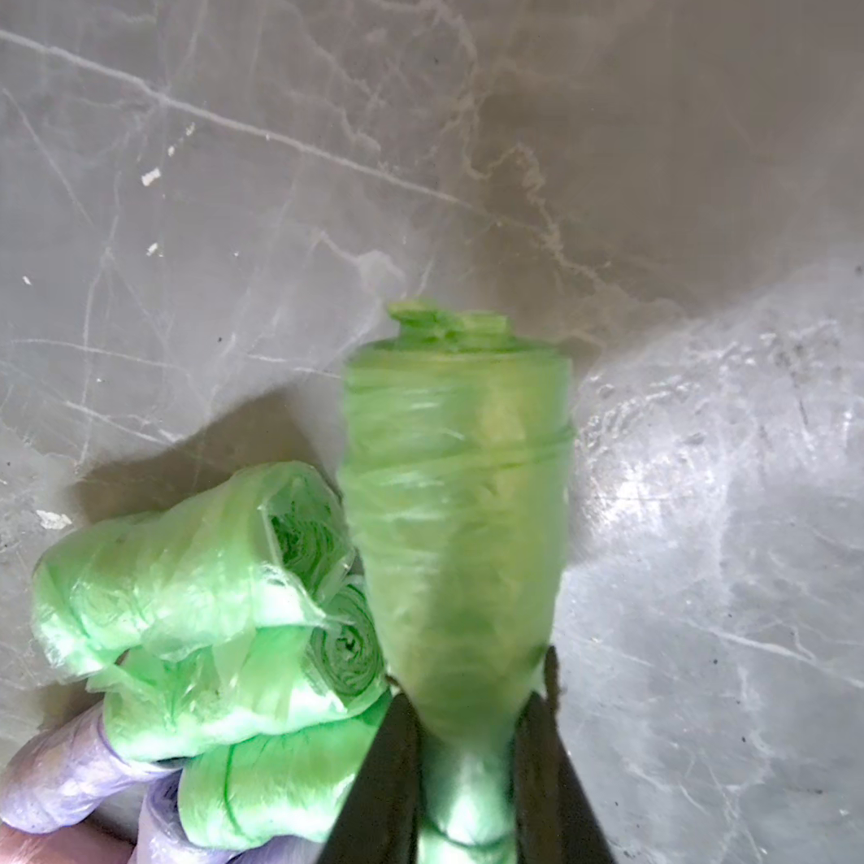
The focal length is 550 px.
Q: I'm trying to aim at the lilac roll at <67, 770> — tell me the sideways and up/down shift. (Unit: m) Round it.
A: 0.15 left and 0.13 down
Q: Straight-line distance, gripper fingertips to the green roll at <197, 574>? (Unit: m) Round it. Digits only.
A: 0.08
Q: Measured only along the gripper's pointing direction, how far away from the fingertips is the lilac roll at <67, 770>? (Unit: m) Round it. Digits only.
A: 0.07
